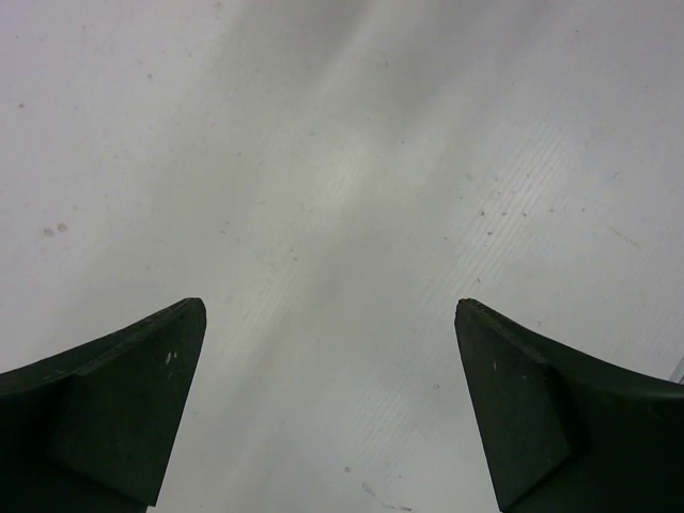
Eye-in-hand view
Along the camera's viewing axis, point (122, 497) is ninety-six millimetres out.
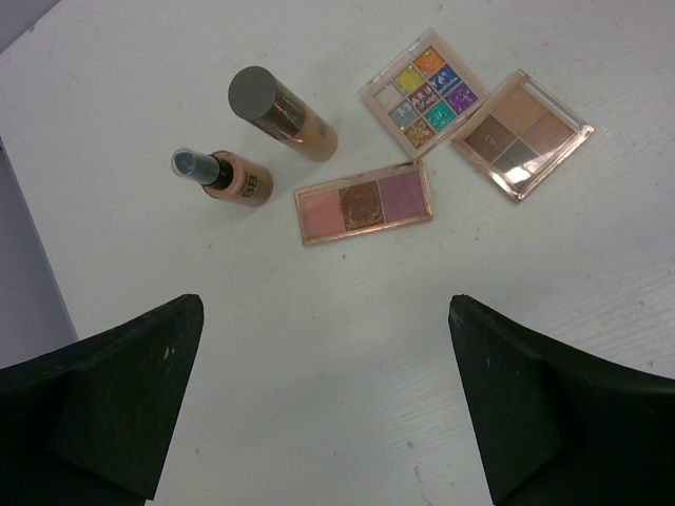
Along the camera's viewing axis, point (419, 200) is three hundred eight millimetres out.
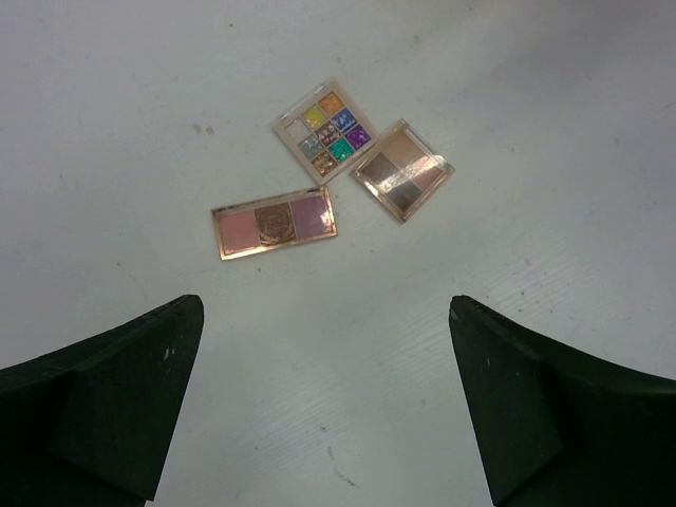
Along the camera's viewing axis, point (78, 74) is three hundred sixty-two millimetres out.
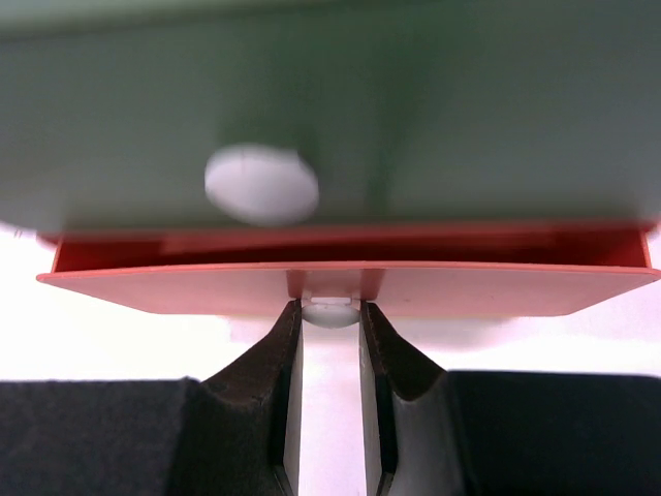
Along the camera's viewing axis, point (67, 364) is two hundred seventy-two millimetres out.
